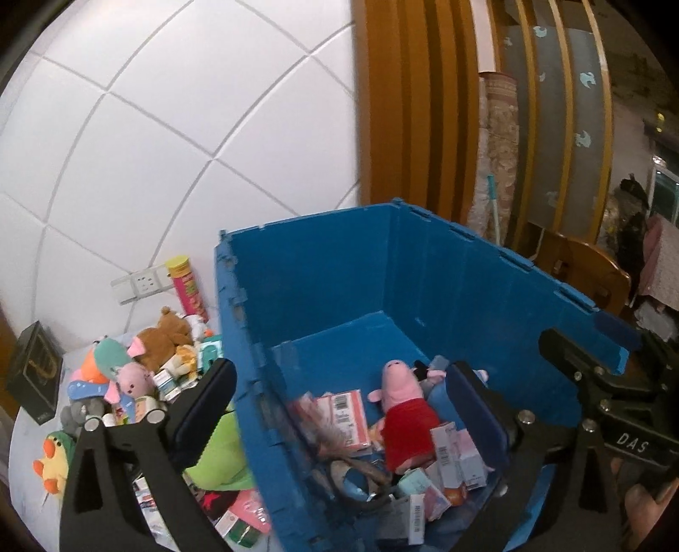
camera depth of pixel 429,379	40.8 centimeters
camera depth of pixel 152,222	57.9 centimeters
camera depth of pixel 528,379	32.0 centimeters
